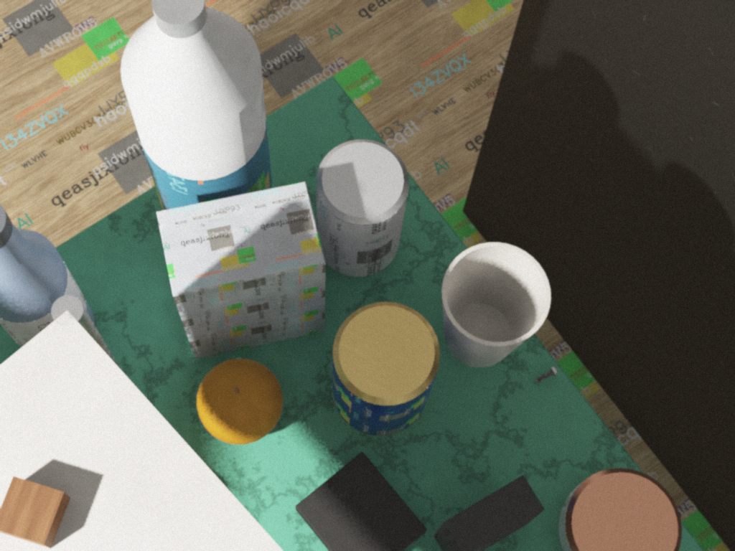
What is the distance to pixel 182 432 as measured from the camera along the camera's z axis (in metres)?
0.953

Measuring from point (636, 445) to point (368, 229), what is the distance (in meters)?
0.860

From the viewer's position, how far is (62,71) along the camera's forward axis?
70.26 inches

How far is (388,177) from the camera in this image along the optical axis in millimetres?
895

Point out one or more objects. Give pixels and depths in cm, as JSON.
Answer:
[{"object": "bolt", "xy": [547, 374], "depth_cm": 97.3}, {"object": "block", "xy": [32, 511], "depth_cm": 62.8}]

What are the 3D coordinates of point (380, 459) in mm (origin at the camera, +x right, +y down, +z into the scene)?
(10, 139, 952)

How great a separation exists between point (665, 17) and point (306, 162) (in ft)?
1.029

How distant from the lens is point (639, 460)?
163.3 centimetres

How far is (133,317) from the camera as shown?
0.981m

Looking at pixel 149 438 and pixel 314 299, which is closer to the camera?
pixel 149 438

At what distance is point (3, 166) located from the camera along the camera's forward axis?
173.5cm

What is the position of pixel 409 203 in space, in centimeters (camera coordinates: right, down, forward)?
(3.4, -5.8, 102.1)

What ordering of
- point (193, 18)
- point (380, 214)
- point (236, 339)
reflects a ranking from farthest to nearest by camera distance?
point (236, 339), point (380, 214), point (193, 18)

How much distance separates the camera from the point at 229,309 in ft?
2.876

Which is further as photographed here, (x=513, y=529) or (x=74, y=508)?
(x=513, y=529)

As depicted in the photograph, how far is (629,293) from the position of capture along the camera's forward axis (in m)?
1.407

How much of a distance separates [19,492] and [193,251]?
245 millimetres

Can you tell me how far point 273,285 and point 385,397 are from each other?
10.7 centimetres
